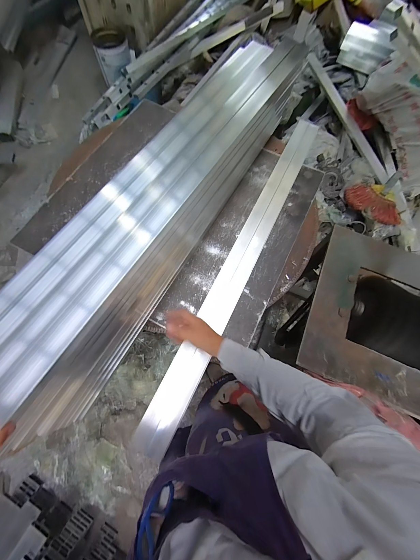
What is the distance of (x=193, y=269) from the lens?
2.746 feet

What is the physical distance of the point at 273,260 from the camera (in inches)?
33.57

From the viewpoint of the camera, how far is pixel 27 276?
1.679 feet

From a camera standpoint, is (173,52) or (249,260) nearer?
(249,260)

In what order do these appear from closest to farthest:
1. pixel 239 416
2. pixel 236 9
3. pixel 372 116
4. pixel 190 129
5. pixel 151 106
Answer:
pixel 239 416 → pixel 190 129 → pixel 151 106 → pixel 372 116 → pixel 236 9

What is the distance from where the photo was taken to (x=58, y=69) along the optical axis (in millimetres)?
1918

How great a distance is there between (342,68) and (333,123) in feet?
1.374

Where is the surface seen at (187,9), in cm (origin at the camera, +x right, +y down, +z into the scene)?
(-17.9, -213.6, 173.9)

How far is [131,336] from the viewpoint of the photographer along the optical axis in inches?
27.78

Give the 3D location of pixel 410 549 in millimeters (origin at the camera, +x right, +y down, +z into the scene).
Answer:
(128, 172, 140)

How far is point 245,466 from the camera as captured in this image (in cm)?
25.1

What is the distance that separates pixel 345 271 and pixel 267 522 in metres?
0.662

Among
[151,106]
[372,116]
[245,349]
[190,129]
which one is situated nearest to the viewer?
[245,349]

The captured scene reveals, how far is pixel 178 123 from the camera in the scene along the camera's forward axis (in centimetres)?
71.1

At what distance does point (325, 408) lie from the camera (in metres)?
0.317

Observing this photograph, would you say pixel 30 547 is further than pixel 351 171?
No

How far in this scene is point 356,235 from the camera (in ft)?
2.331

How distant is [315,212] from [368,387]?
0.673 meters

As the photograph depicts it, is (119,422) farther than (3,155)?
No

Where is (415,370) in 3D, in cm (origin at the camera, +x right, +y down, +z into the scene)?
(55.8, 24.6, 59.9)

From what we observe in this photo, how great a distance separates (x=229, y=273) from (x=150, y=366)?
0.733 meters

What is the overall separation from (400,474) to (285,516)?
0.107 meters

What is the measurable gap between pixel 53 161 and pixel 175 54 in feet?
3.606
